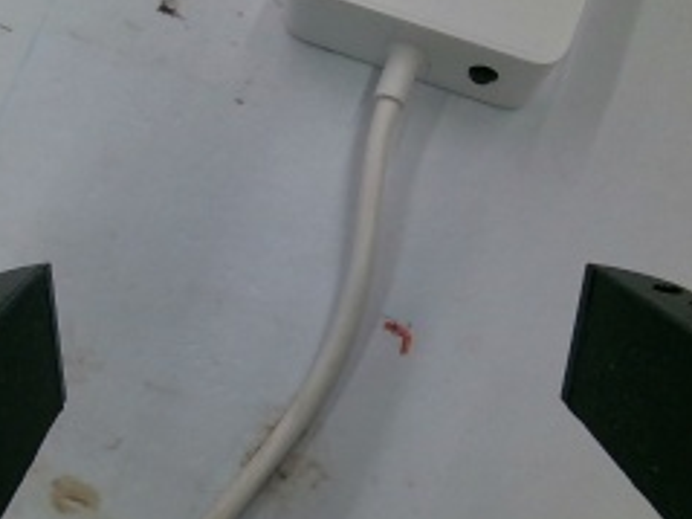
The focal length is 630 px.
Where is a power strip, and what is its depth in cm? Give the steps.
Location: (482, 1)
Edges: (288, 24), (577, 24)
Size in the image = 577 - 288 = 289 px
Actual size ~ 8.6 cm
Distance = focal length * actual size / size in the image = 630 * 8.6 / 289 = 18.7 cm
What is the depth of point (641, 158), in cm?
20.0
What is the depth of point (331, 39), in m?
0.202
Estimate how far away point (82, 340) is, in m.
0.201
